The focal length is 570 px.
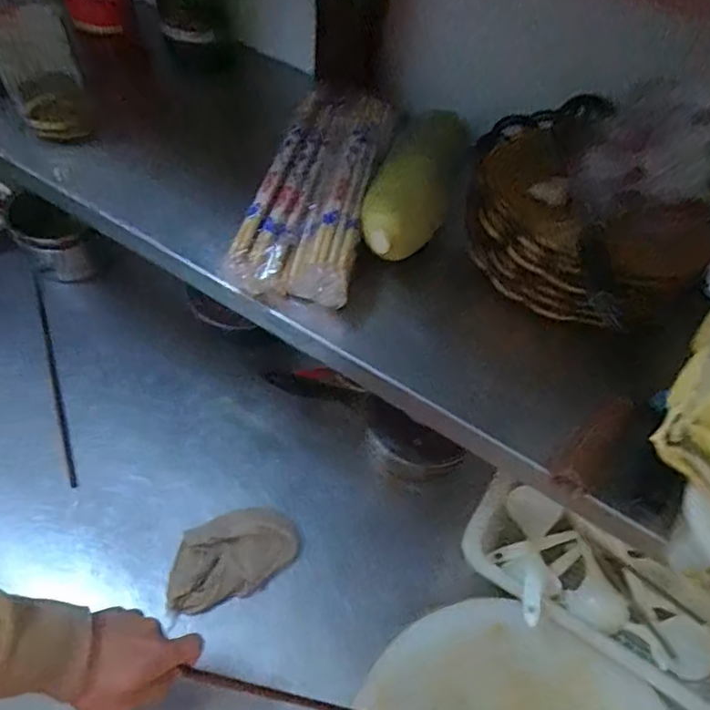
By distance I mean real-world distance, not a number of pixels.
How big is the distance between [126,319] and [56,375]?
13.1 centimetres

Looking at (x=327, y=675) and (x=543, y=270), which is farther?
(x=327, y=675)

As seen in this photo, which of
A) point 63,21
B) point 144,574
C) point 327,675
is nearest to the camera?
point 63,21

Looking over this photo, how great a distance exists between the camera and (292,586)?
716mm

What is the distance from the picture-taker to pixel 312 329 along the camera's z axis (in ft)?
1.524

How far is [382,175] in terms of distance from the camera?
483 millimetres

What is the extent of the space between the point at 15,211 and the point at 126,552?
0.603 meters

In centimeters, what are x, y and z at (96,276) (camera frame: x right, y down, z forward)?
(-41.1, -12.4, 89.8)

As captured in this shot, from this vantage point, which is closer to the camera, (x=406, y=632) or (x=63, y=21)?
(x=63, y=21)

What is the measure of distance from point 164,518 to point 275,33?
2.124 feet

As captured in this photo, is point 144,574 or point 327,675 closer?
point 327,675

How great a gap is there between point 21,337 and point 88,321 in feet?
0.363

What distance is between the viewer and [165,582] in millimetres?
708

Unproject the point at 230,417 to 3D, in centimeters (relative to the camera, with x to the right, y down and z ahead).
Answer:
(-18.4, 9.2, 83.2)

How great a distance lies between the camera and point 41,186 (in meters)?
0.521

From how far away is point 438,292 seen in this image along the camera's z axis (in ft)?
1.550

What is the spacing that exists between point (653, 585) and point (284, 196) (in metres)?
0.670

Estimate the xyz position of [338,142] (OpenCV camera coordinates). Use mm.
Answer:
(-15, -192, 520)

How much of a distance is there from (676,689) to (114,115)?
0.984 metres

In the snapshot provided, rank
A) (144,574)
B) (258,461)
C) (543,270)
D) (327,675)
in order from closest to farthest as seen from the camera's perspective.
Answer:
(543,270) < (327,675) < (144,574) < (258,461)

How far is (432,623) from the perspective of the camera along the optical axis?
0.664 meters

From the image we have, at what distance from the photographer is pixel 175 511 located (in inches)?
29.86

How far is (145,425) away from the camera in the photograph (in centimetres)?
82.0
